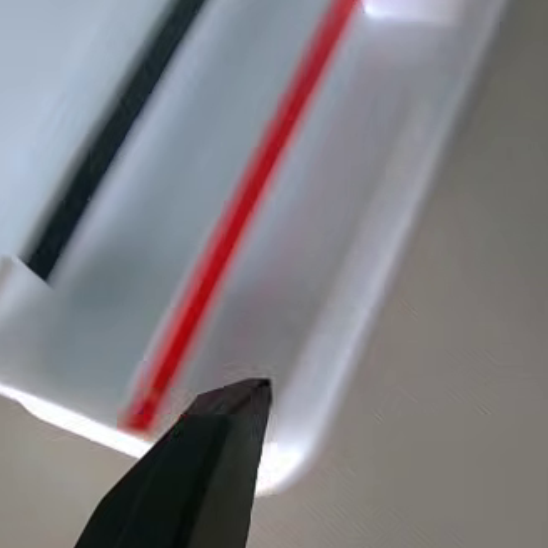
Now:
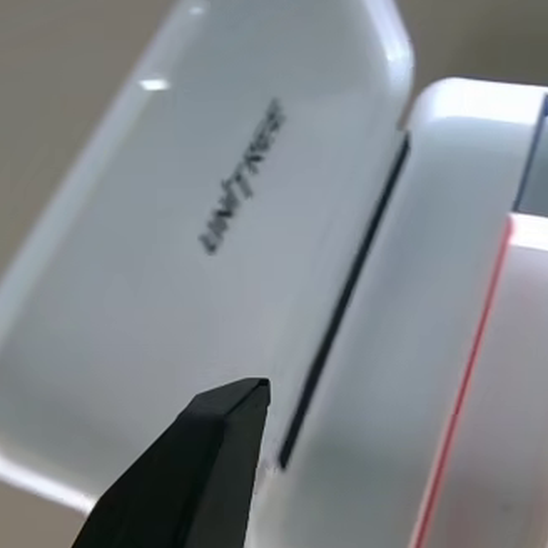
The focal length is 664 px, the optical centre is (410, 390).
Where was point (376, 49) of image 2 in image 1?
out of view
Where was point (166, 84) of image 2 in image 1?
out of view
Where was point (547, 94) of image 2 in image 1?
out of view
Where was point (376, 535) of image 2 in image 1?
out of view
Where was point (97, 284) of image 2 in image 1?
out of view
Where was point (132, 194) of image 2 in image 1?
out of view
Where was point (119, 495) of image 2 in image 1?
on the gripper
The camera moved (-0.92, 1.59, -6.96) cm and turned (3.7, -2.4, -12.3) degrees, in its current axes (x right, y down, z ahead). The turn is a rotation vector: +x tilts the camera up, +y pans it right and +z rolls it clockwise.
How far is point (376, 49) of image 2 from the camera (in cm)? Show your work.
In image 1: out of view, so can't triangulate
Depth by eye: about 24.1 cm
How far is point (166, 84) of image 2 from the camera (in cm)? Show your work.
In image 1: out of view, so can't triangulate
Depth by eye: about 15.8 cm
